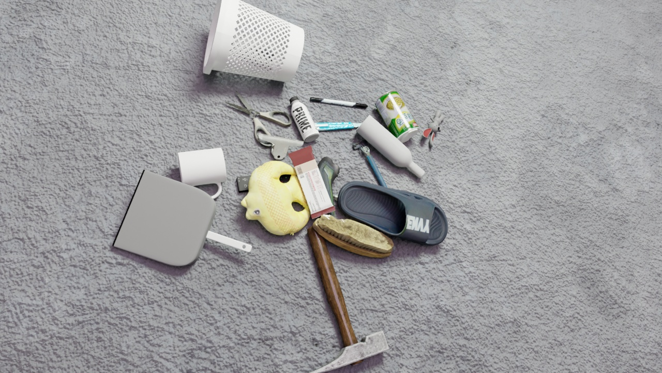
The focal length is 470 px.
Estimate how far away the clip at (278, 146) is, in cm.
110.7
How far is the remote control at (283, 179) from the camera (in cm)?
107.9
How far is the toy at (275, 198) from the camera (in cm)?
103.5
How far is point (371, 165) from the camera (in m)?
1.146
